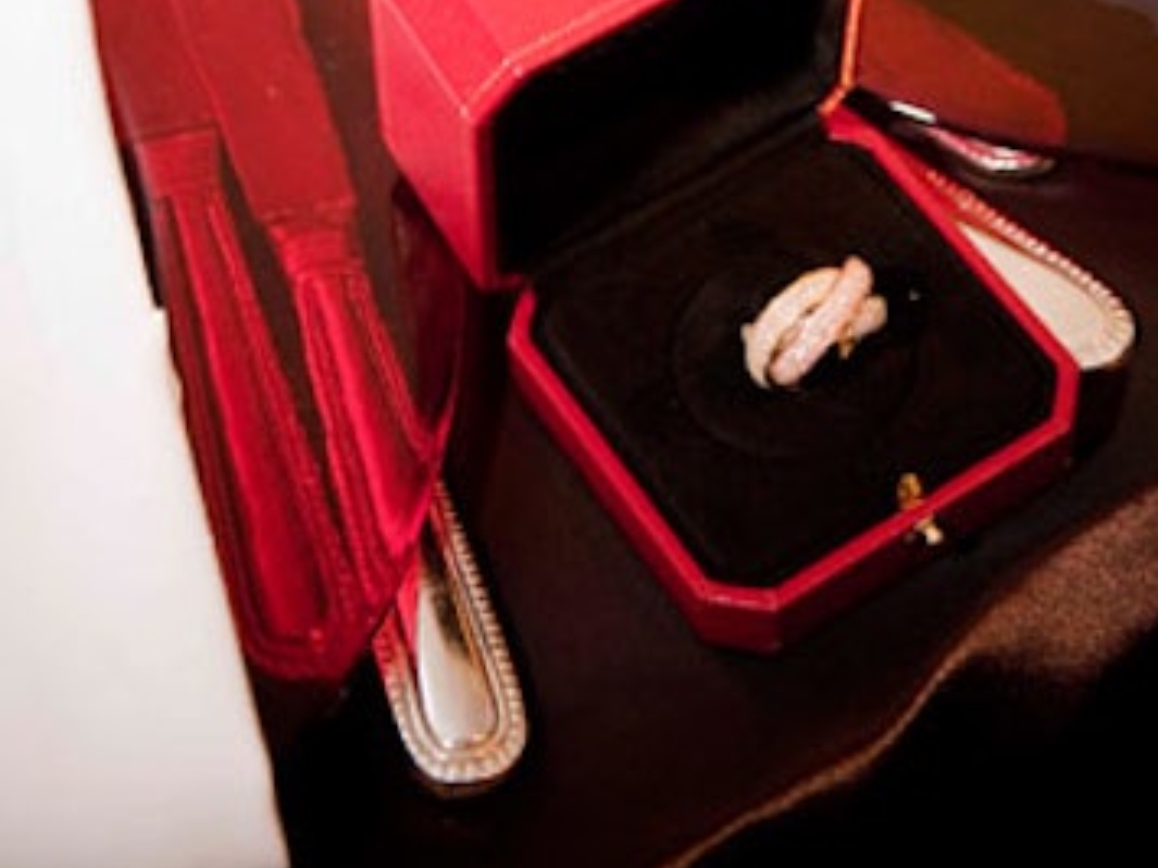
1. What's the z-distance of the gold ring near [813, 321] from the camera? Roughly is fine.
Approximately 597 mm
2. The silver knife near [350, 337] — depth? Roughly is fine.
Approximately 608 mm
3. The red jewelry box — depth? Roughly is fine.
Approximately 623 mm
4. Range to the point at [517, 311]? Roughly is fine.
Approximately 611 mm
5. In this photo, does the point at [582, 226] lie less than 400 mm from the point the shot was taken from? (yes/no)
No
6. What distance is there between the silver knife near [350, 337] and the gold ring near [813, 321]? Roughly is fine.
Approximately 67 mm
